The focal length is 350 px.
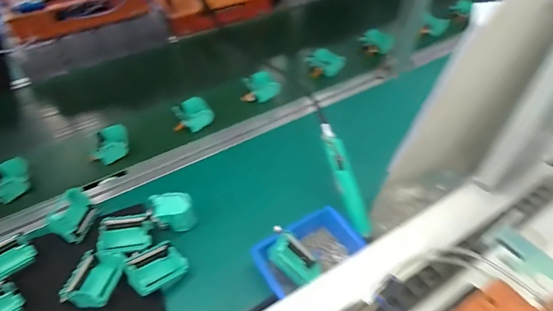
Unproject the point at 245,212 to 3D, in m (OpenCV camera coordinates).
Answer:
(-0.056, 0.102, 0.626)

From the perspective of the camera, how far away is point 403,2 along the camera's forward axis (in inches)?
31.12

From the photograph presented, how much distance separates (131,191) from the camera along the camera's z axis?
630 mm

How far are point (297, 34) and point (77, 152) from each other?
88.8cm

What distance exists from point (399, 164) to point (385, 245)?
0.603ft

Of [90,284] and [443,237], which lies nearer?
[443,237]

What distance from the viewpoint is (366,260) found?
16.54 inches

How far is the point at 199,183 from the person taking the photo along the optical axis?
0.65 metres

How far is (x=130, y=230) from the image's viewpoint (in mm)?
537

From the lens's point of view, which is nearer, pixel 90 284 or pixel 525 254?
pixel 525 254

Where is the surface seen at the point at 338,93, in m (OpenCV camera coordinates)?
(0.146, -0.147, 0.836)

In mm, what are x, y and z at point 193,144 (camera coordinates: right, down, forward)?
(-171, -23, 713)

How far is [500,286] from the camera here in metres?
0.30

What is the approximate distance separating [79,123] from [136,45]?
0.32 metres

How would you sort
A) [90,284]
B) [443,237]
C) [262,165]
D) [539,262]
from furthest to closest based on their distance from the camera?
[262,165] > [90,284] > [443,237] > [539,262]

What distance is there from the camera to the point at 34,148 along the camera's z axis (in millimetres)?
732

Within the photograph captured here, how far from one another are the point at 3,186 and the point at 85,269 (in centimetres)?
24.8

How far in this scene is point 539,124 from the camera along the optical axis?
1.306ft

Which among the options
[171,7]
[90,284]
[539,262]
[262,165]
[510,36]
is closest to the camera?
[539,262]

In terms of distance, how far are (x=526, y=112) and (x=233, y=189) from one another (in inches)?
17.86

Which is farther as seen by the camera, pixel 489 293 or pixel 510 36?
pixel 510 36

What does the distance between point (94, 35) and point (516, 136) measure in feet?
3.06

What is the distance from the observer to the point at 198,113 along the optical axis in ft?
2.45
